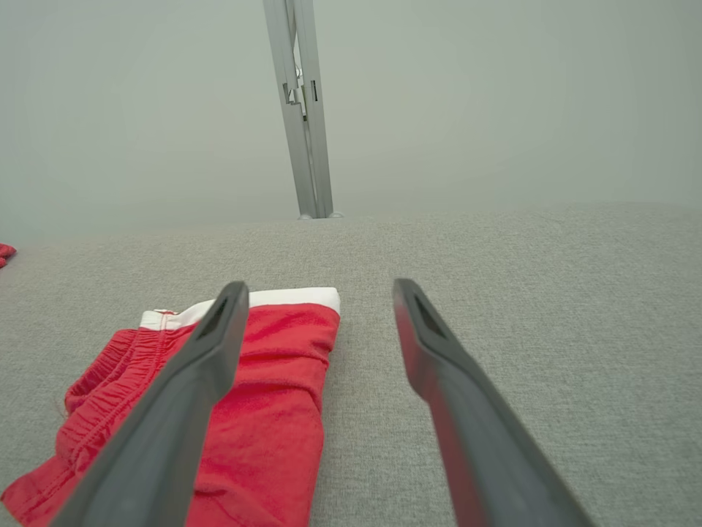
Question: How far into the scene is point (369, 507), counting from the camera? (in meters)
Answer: Roughly 0.184 meters from the viewpoint.

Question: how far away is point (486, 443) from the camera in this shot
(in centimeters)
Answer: About 6.5 centimeters from the camera.

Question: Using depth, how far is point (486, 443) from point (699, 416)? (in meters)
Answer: They're about 0.238 meters apart.

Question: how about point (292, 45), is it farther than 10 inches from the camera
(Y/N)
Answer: Y

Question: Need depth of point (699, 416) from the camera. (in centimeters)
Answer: 21.8 centimeters, roughly.

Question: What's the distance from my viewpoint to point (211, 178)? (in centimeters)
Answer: It's about 75.3 centimeters away.

